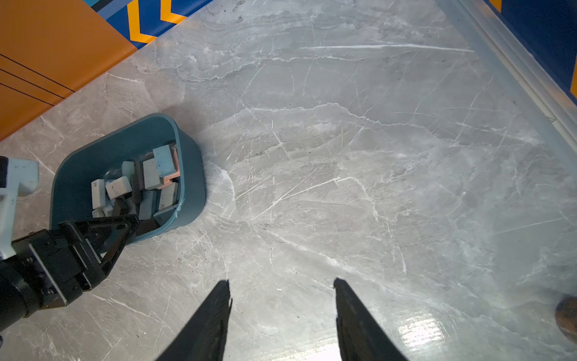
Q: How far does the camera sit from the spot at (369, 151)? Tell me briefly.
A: Its depth is about 0.272 metres.
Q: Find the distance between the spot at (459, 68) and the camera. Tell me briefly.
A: Around 0.262 metres.
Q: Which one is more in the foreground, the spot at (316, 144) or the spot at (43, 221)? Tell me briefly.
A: The spot at (316, 144) is closest.
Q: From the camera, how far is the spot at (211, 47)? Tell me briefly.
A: The camera is 0.385 metres from the spot at (211, 47).
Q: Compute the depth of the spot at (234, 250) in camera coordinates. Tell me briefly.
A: Close to 0.294 metres.
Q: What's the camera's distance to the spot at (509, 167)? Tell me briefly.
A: The spot at (509, 167) sits about 0.228 metres away.
